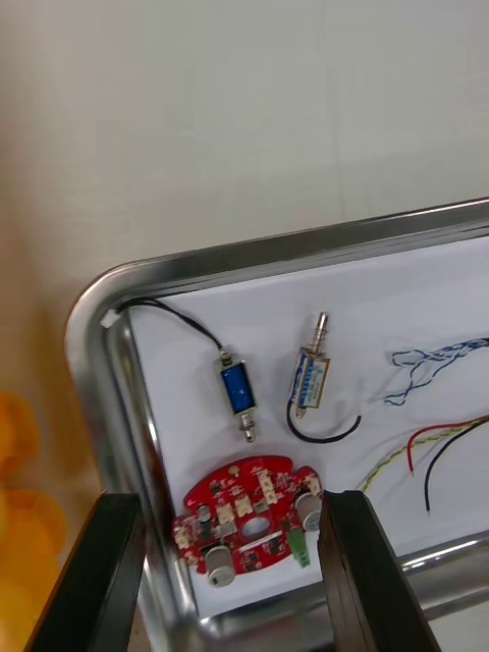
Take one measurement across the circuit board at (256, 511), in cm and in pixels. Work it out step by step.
Real size ~ 8.8 cm
Endpoints: (178, 546), (319, 484)
Apparent size = sqrt((319 - 178)**2 + (546 - 484)**2) = 154 px
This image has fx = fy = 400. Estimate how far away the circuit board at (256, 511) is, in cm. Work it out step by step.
Depth = focal length * real size / apparent size = 400 * 8.8 / 154 = 22.9 cm
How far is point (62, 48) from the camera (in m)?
0.182
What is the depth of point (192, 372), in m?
0.222
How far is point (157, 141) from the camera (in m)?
0.198
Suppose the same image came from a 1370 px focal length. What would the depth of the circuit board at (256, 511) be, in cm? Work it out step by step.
Depth = focal length * real size / apparent size = 1370 * 8.8 / 154 = 78.3 cm
